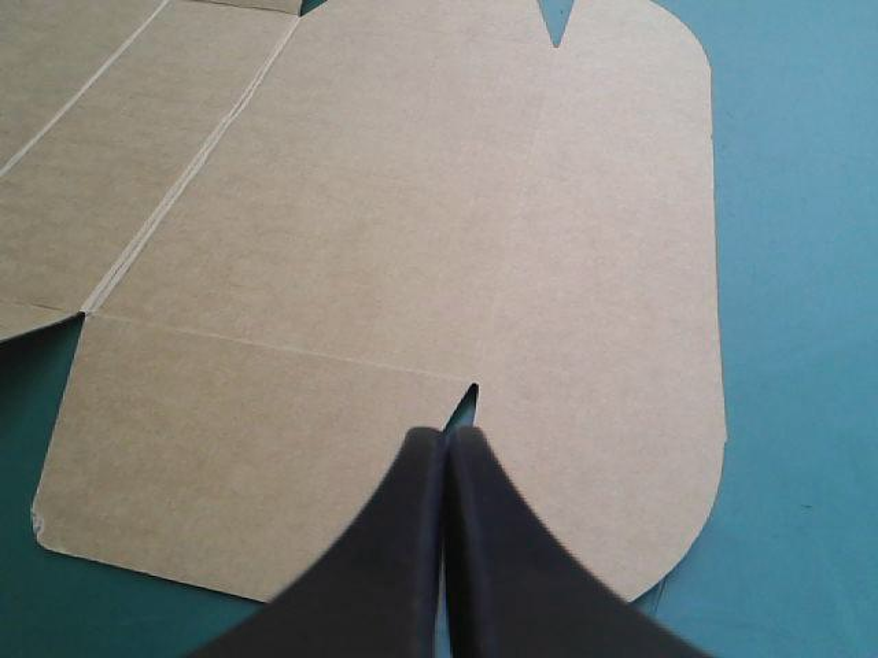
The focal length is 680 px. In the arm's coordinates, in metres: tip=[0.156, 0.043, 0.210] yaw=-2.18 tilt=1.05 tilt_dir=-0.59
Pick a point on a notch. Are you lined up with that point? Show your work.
Notch: at (469, 398)
Where the gripper would land, going straight down: (447, 649)
Offset right in the image: about 0.010 m
Offset up in the image: about 0.094 m
Image right, in the arm's axes = (cos(yaw), sin(yaw)) = (cos(-2.18), sin(-2.18)) = (-0.572, -0.820)
Image up, in the arm's axes = (-sin(yaw), cos(yaw)) = (0.820, -0.572)
Move = offset right * image right + offset up * image up = 0.010 * (-0.572, -0.820) + 0.094 * (0.820, -0.572) = (0.071, -0.062) m
Goal = tip + move = (0.156, 0.043) + (0.071, -0.062) = (0.227, -0.019) m
Distance to move = sqrt(0.071^2 + (-0.062)^2) = 0.094 m
Lined up (within 0.02 m)? 0.094 >= 0.02, so no
